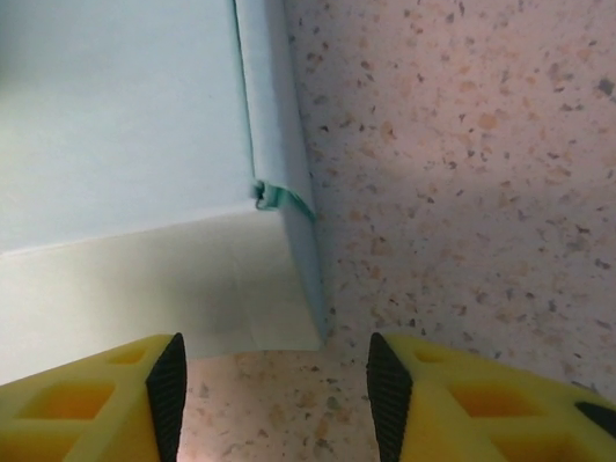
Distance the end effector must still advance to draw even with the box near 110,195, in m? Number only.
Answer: 0.009
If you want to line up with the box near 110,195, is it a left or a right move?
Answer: left
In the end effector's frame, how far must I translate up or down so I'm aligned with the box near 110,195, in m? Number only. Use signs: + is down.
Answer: -0.033
